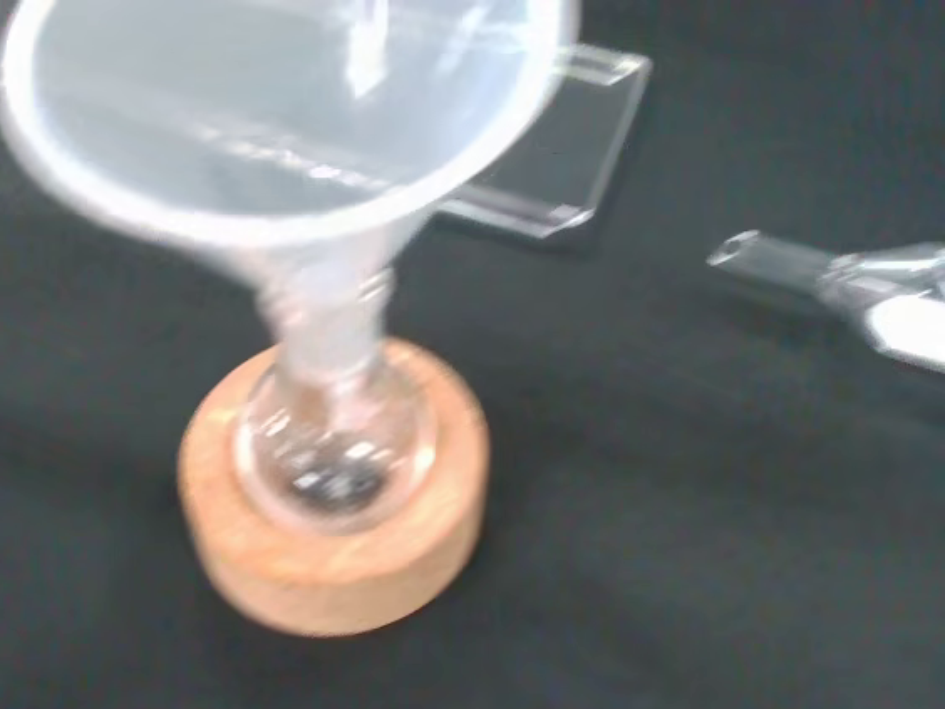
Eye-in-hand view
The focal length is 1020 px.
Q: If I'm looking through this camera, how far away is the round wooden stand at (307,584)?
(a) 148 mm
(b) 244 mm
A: (b)
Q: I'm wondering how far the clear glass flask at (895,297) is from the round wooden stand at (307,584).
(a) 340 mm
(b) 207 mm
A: (b)
